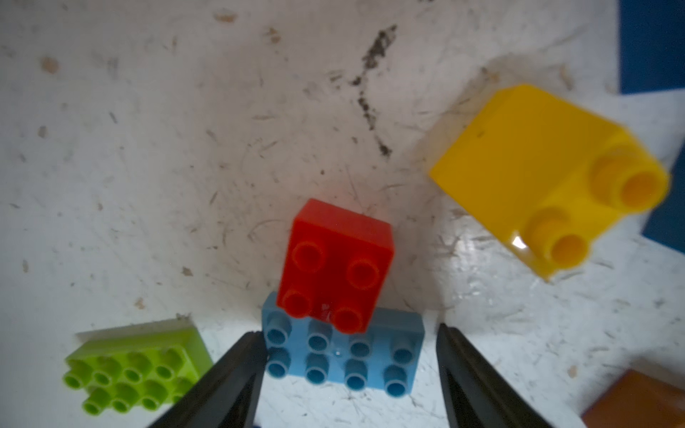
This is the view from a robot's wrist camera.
Q1. How far would my fingertips travel in a straight line to get to the yellow brick? [centimetres]
A1. 8.4

